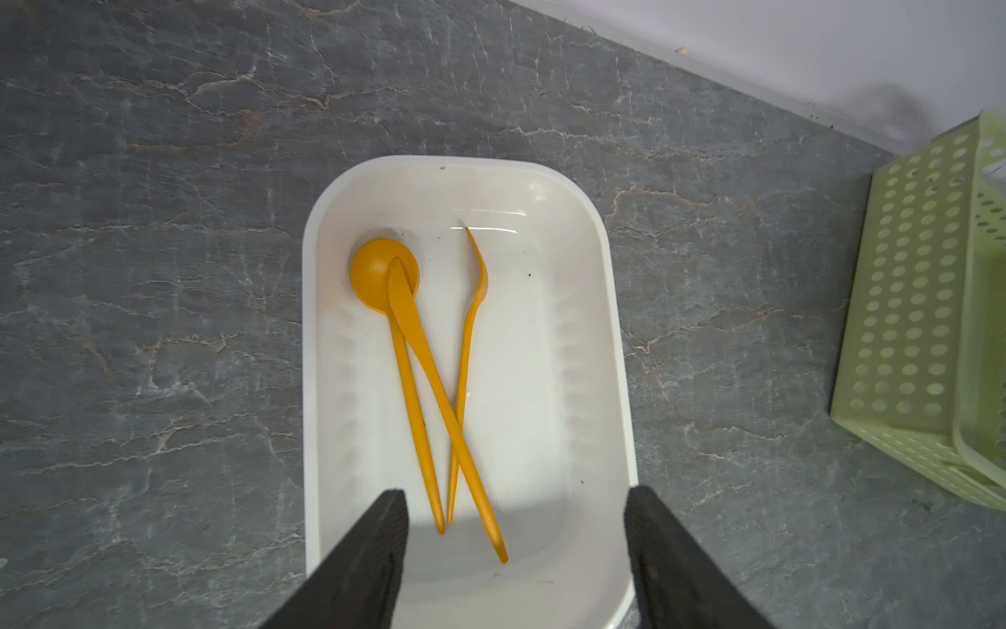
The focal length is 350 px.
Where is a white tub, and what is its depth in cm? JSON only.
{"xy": [546, 415], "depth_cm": 24.7}
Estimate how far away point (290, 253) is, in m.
0.227
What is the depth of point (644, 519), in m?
0.076
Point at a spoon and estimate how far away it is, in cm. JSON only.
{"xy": [372, 260], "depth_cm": 22.0}
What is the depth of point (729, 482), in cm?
28.6
